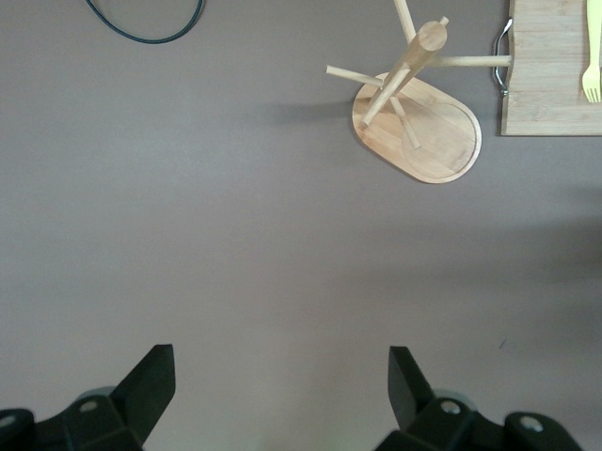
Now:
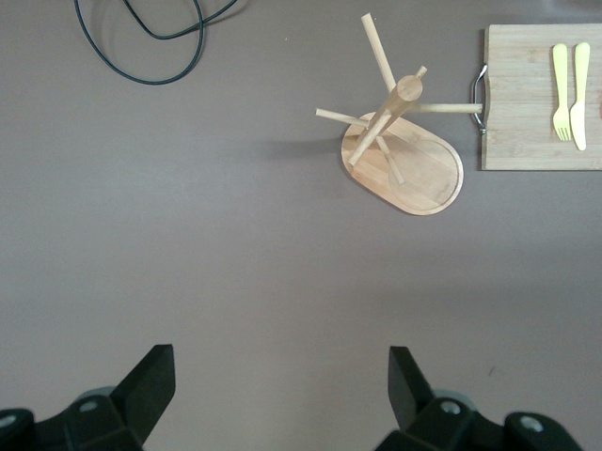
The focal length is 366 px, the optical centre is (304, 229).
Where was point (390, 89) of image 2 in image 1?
[410, 39]
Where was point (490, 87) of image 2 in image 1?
[515, 44]
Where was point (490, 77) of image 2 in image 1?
[515, 32]
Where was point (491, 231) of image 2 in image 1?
[508, 200]
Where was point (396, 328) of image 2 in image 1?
[406, 300]
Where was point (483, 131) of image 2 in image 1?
[504, 92]
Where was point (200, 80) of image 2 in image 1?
[203, 38]
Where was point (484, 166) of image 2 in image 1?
[504, 131]
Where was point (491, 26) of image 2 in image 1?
out of view
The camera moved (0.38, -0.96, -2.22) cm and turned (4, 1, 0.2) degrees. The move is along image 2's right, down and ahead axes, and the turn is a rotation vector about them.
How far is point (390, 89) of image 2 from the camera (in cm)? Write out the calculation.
In image 1: (410, 39)
Lens distortion: small
Without the rotation = (410, 39) rotated by (-4, -1, -0.2) degrees = (399, 71)
Shift in y = 71 - 89 = -18 px
Pixels from centre = 71 - 229 = -158 px
Depth = (focal length * move down - pixels from centre * move ahead) / shift = (366 * (-0.96) - (-158) * (-2.22)) / (-18) = (-351.36 - 350.76) / (-18) = -702.12 / (-18) = 39.0 cm
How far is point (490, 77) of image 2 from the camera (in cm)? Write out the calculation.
In image 1: (515, 32)
Lens distortion: small
Without the rotation = (515, 32) rotated by (-4, -1, -0.2) degrees = (499, 65)
Shift in y = 65 - 77 = -12 px
Pixels from centre = 65 - 229 = -164 px
Depth = (focal length * move down - pixels from centre * move ahead) / shift = (366 * (-0.96) - (-164) * (-2.22)) / (-12) = (-351.36 - 364.08) / (-12) = -715.44 / (-12) = 59.6 cm
